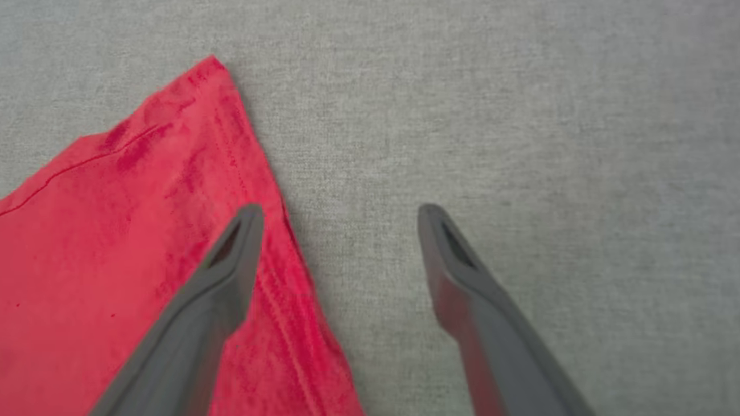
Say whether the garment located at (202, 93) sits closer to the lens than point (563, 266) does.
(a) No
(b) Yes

(a)

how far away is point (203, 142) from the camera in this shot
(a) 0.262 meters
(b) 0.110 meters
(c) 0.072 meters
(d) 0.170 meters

(d)

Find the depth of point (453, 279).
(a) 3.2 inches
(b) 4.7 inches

(a)

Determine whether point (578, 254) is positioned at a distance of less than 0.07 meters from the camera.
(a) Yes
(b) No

(b)

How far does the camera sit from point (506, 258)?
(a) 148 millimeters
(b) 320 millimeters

(a)

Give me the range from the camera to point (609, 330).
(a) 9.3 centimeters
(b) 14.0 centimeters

(b)

